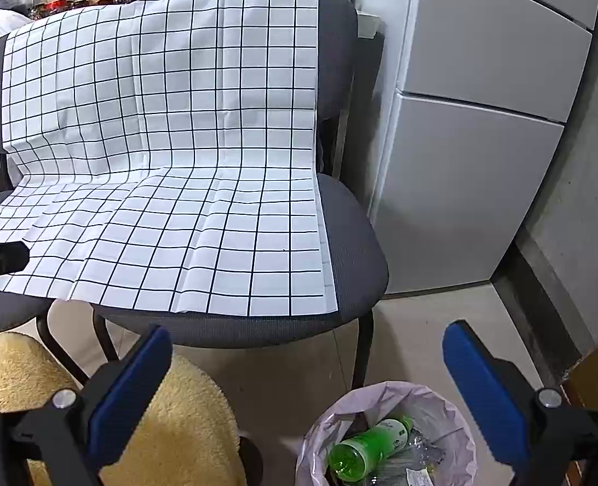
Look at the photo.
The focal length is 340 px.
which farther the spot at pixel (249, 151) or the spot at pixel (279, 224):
spot at pixel (249, 151)
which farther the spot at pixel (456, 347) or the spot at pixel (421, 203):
spot at pixel (421, 203)
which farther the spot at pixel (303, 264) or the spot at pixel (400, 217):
spot at pixel (400, 217)
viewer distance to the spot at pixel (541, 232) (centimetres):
85
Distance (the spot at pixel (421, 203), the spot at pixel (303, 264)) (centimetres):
43
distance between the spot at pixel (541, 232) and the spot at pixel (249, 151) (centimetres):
89
